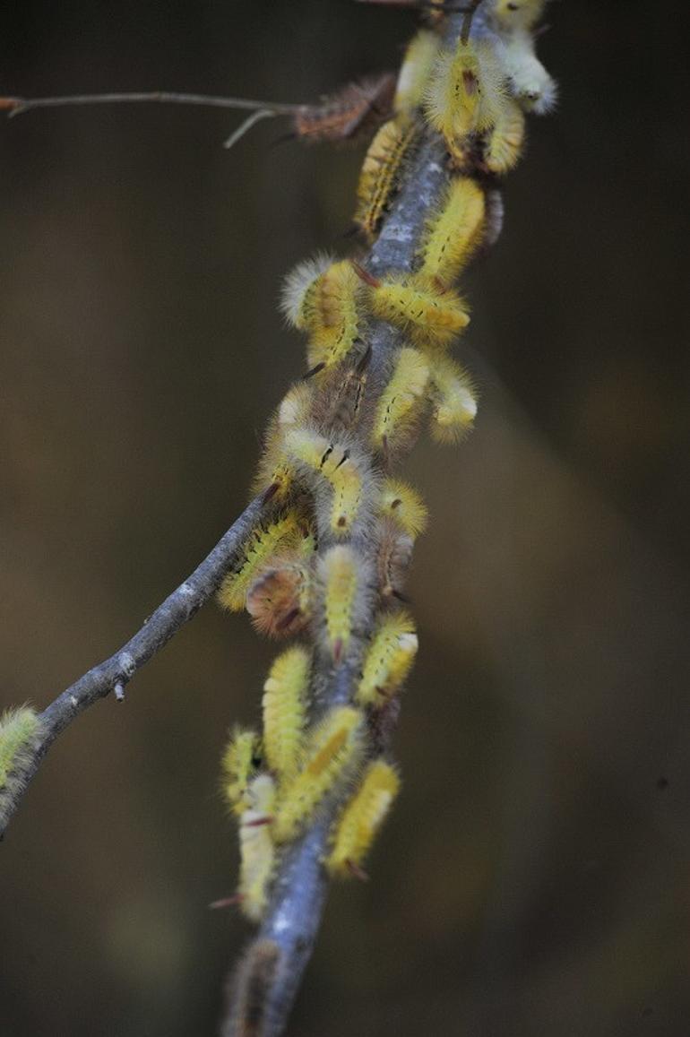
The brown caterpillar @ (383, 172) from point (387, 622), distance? 0.149 m
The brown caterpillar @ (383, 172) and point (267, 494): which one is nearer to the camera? point (267, 494)
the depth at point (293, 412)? 0.350 m
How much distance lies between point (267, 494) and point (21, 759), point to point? 0.080 m
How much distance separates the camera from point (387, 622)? 0.313 m
